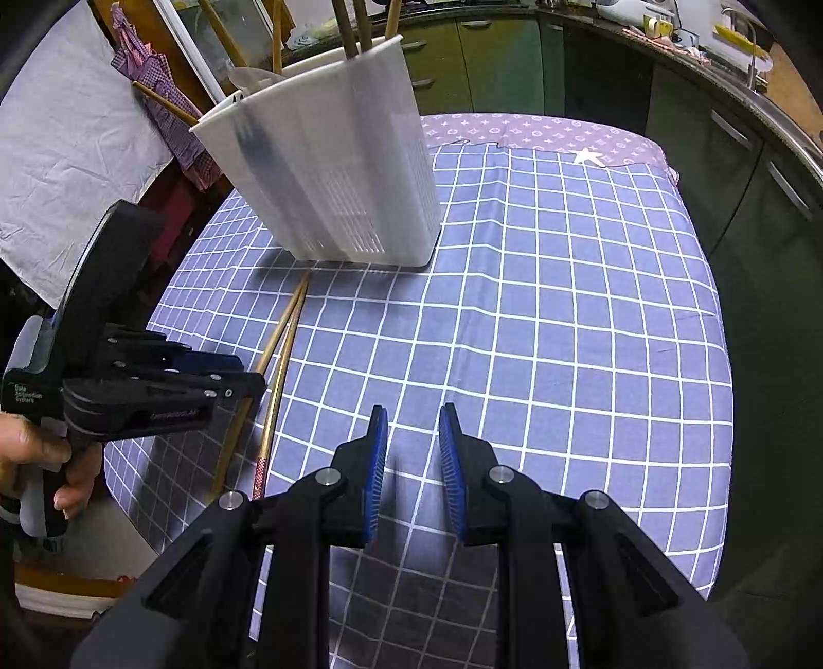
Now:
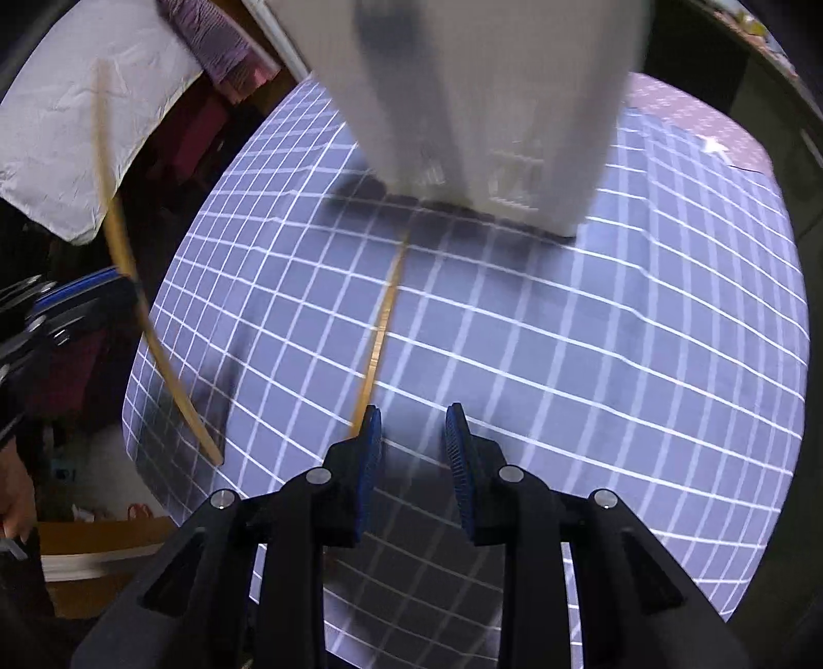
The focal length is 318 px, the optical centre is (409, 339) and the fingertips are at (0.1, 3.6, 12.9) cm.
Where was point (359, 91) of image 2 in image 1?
[254, 188]
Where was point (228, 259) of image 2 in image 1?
[188, 320]
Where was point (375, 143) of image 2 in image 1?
[274, 223]
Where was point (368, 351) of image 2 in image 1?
[275, 373]
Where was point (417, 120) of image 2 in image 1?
[290, 202]
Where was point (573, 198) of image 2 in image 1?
[400, 236]
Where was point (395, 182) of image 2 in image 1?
[295, 250]
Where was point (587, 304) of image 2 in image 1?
[438, 312]
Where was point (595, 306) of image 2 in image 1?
[445, 312]
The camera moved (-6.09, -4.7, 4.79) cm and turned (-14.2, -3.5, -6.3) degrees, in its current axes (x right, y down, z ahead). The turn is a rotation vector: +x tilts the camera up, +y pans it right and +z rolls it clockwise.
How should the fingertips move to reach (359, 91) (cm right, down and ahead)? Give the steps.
In image 1: (254, 188)
Lens distortion: too large to triangulate
Depth ≈ 11.0 cm
Right of the camera ≈ -2.3 cm
Down from the camera ≈ -11.2 cm
From the fingertips = (right, down, depth) − fingertips = (-2.3, -11.2, 11.0) − (0.1, 3.6, 12.9) = (-2.4, -14.8, -1.9) cm
Between the fingers? no
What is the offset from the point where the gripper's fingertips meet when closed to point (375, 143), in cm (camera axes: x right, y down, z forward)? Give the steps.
In image 1: (274, 223)
Lens distortion: too large to triangulate
Depth ≈ 14.9 cm
Right of the camera ≈ -1.8 cm
Down from the camera ≈ -10.7 cm
From the fingertips = (right, down, depth) − fingertips = (-1.8, -10.7, 14.9) − (0.1, 3.6, 12.9) = (-1.9, -14.3, 2.0) cm
Between the fingers? no
